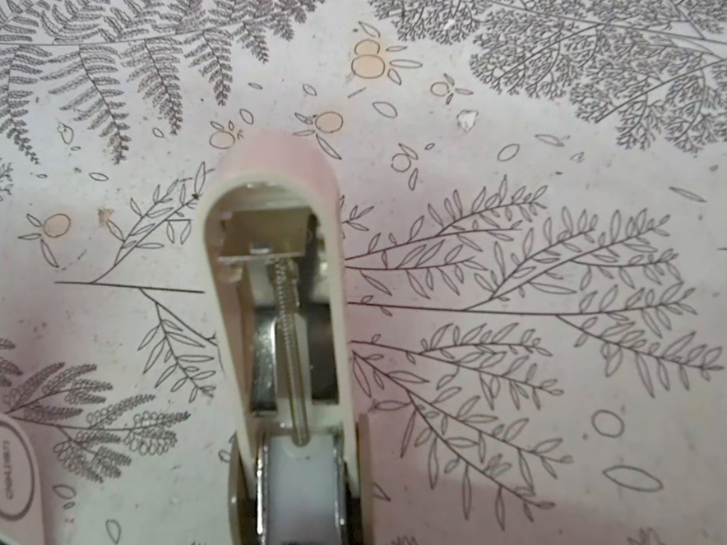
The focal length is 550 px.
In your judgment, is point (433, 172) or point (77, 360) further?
point (433, 172)

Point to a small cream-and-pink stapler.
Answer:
(281, 305)

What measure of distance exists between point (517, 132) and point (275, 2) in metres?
0.10

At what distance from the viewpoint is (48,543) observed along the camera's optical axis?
0.401 ft

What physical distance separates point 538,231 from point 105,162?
5.16 inches

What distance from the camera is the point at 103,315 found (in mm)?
146

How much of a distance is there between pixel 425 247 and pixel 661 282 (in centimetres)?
5.8

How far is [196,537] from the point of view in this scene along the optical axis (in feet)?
0.40

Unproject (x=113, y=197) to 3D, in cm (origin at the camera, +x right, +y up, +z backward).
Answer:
(-7.7, 2.2, -16.3)

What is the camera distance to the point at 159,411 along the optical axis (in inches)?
5.30

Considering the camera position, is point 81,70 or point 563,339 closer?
point 563,339

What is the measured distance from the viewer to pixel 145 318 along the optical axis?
14.6cm

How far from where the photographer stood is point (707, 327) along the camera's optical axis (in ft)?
0.46

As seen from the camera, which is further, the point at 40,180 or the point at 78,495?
the point at 40,180

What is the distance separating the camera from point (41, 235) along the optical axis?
0.16 metres

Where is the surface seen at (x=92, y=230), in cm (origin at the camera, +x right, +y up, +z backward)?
(-8.2, 1.2, -15.8)

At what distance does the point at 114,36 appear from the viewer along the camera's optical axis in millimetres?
193

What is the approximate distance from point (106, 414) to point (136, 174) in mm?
70
